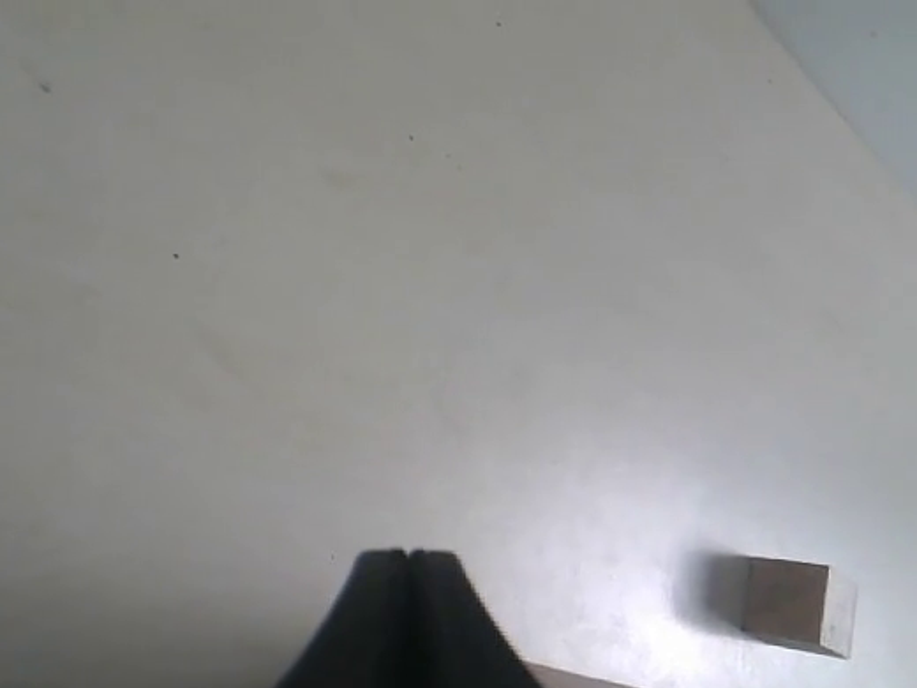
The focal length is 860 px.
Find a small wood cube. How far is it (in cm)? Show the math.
Position in the image: (799, 600)
Edges: (747, 599), (855, 614)
Span in the image = sqrt((855 - 747)^2 + (614 - 599)^2) = 109 px
True span: about 5.5 cm
Depth = focal length * true span / span in the image = 860 * 5.5 / 109 = 43.4 cm
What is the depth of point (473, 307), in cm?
31.0
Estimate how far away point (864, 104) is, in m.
0.550
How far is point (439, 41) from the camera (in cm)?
30.4
